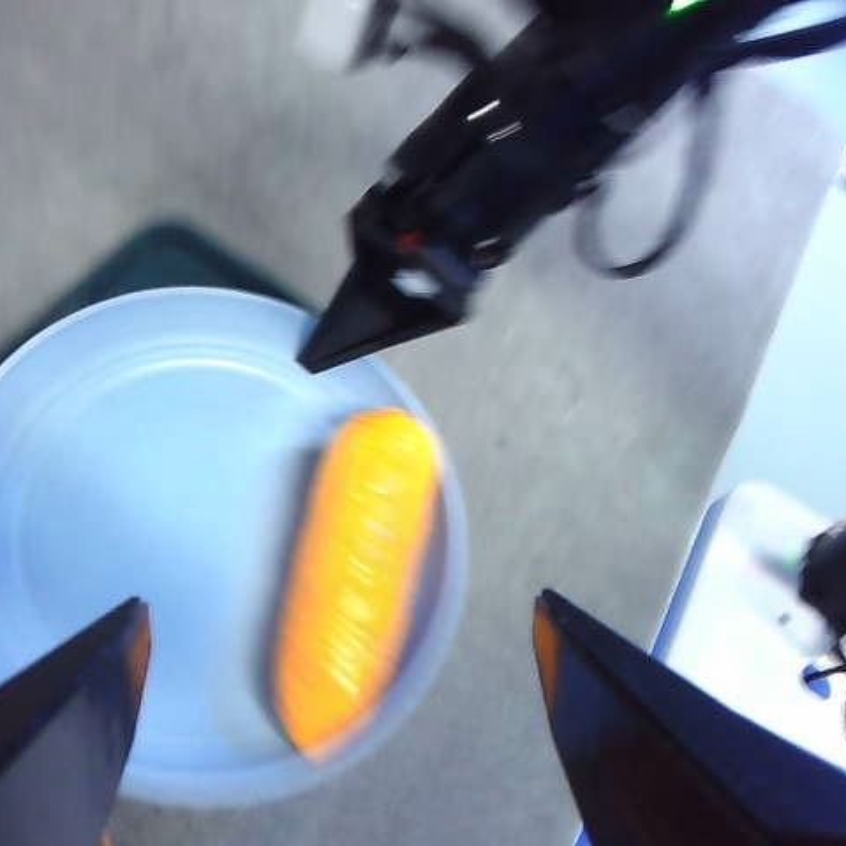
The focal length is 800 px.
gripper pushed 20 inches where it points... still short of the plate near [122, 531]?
no

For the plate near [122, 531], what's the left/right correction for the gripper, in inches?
left 3.9 inches

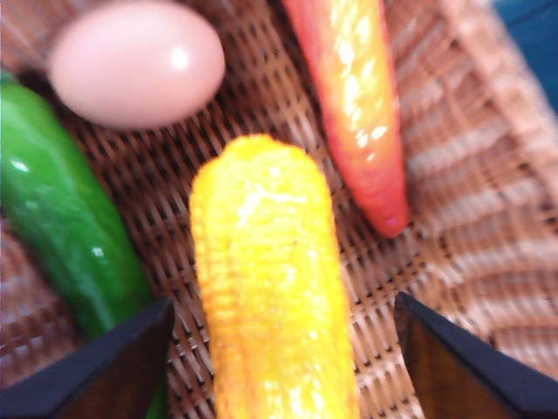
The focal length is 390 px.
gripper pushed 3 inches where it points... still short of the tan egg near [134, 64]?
no

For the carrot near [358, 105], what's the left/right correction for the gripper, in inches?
right 1.0 inches

